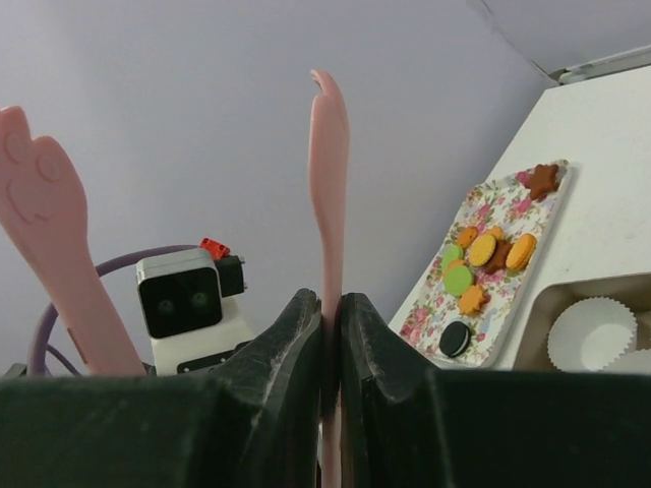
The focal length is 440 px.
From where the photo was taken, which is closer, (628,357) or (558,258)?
(628,357)

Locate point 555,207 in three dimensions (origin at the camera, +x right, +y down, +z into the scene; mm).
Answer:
(282, -44, 527)

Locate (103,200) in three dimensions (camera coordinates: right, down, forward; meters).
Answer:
(-0.343, -0.067, 0.693)

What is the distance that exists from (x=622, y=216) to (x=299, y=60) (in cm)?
50.7

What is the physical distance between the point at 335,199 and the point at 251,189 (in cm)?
60.9

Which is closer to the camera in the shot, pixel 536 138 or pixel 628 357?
pixel 628 357

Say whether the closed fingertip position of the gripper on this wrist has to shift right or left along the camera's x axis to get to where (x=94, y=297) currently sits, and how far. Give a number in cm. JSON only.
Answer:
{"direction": "left", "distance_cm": 6.6}

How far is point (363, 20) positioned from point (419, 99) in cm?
15.5

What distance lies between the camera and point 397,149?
29.75 inches

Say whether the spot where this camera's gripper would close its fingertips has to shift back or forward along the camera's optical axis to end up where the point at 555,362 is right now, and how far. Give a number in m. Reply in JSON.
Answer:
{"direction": "forward", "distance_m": 0.233}

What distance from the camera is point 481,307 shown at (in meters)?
0.557

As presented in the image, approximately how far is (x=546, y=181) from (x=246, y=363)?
0.571 metres

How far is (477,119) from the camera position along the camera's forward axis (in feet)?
2.522

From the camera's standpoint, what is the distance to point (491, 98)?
2.510 feet

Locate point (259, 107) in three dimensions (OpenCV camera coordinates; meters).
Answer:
(-0.103, -0.218, 0.706)

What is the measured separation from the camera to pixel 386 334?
10.1 centimetres

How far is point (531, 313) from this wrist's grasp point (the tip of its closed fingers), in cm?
31.8

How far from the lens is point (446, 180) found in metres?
0.781

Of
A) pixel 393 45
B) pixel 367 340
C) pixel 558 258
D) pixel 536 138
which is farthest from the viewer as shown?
pixel 393 45

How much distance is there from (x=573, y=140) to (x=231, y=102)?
50.4 cm

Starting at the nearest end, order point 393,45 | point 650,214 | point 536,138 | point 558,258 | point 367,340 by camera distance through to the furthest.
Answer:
point 367,340, point 650,214, point 558,258, point 536,138, point 393,45

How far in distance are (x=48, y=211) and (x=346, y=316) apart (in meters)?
0.079

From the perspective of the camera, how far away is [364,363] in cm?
8.4

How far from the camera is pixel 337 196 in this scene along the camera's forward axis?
137mm

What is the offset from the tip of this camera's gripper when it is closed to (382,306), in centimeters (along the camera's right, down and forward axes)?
(10.4, 9.7, 65.8)

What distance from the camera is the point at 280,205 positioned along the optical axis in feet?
2.433

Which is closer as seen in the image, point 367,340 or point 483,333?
point 367,340
